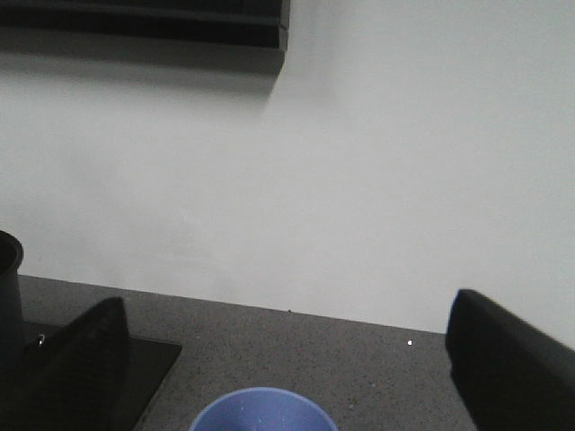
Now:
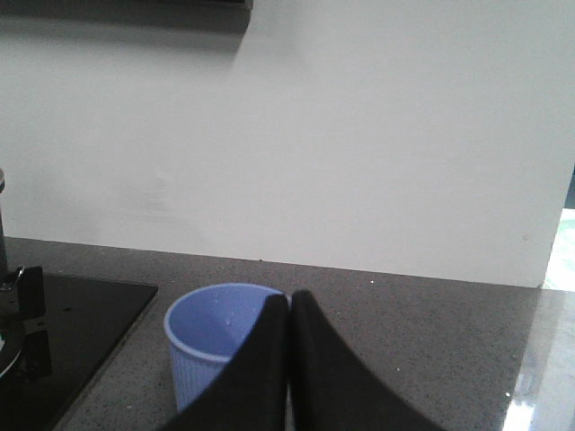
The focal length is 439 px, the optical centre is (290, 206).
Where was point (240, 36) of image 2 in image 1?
[273, 78]
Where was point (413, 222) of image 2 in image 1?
[457, 277]
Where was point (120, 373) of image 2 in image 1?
out of view
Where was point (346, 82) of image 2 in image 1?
[386, 128]
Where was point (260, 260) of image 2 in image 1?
[289, 311]
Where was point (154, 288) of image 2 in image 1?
[178, 348]
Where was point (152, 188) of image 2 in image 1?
[179, 232]
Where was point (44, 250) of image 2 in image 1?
[69, 293]
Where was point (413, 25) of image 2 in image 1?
[463, 69]
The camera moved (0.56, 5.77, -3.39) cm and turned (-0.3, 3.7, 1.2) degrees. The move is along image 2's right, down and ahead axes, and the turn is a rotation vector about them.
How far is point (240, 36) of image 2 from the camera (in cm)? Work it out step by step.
Match in image 1: (273, 78)
Lens distortion: small
Corrected for the turn = (273, 78) rotated by (0.3, -3.7, -1.2) degrees = (242, 76)
Parallax in y = 76 - 36 = 40 px
Pixels from centre = 76 - 206 = -130 px
Depth = (focal length * move down - pixels from centre * move ahead) / parallax = (439 * 5.77 - (-130) * (-3.39)) / 40 = (2533.03 - 440.7) / 40 = 2092.33 / 40 = 52.3 cm
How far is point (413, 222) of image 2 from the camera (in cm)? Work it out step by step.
Match in image 1: (457, 277)
Lens distortion: small
Corrected for the turn = (457, 277) rotated by (0.3, -3.7, -1.2) degrees = (427, 270)
Parallax in y = 270 - 222 = 48 px
Pixels from centre = 270 - 206 = 64 px
Depth = (focal length * move down - pixels from centre * move ahead) / parallax = (439 * 5.77 - 64 * (-3.39)) / 48 = (2533.03 - (-216.96)) / 48 = 2749.99 / 48 = 57.3 cm
